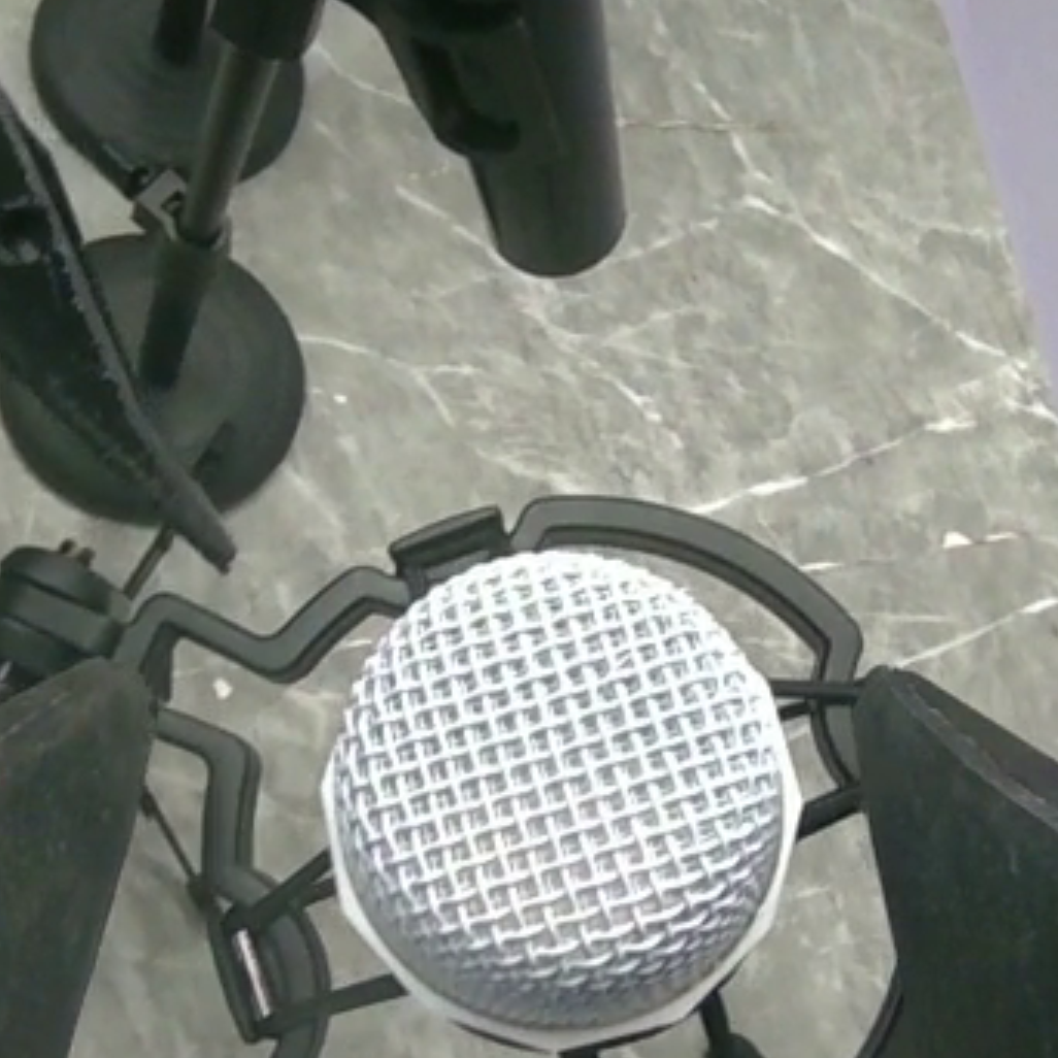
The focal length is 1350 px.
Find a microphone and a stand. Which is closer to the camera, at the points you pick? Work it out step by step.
Microphone: at (561, 793), depth ≈ 12.3 cm
Stand: at (122, 44), depth ≈ 53.4 cm
Comparison: 12.3 < 53.4
Answer: microphone
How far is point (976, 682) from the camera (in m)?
0.64
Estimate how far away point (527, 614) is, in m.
0.13
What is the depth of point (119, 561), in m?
0.50
